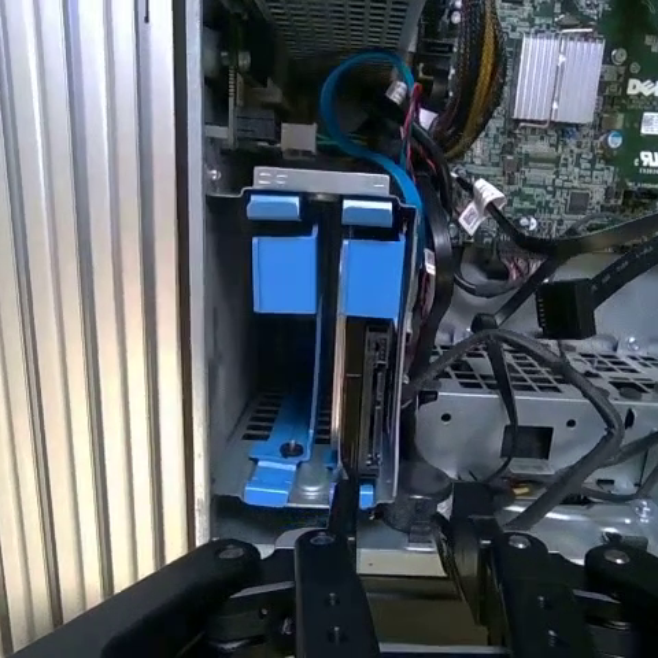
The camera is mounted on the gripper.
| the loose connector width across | 1.3 centimetres |
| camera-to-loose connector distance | 12.7 centimetres |
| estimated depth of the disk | 20.0 centimetres |
